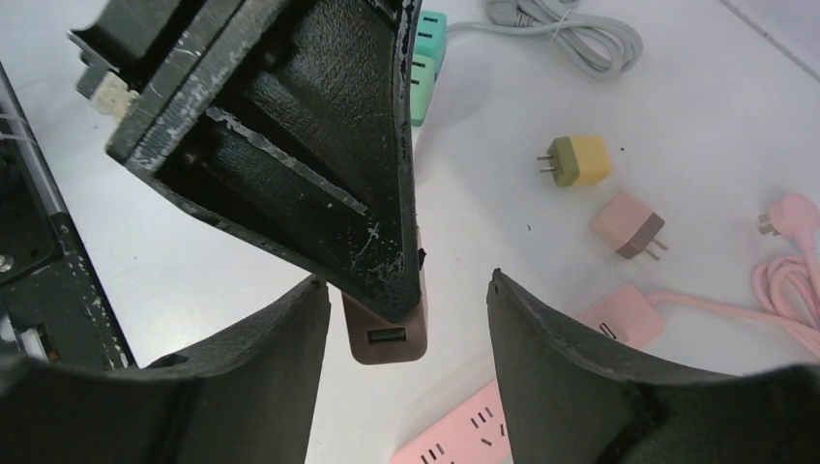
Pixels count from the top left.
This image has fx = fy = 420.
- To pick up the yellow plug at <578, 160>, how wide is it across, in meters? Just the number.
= 0.053
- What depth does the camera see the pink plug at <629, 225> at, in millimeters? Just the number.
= 349
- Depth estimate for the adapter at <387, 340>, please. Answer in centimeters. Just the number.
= 13.5
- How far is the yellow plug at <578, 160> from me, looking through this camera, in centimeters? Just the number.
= 36.7
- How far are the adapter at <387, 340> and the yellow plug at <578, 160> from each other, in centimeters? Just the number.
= 29.6
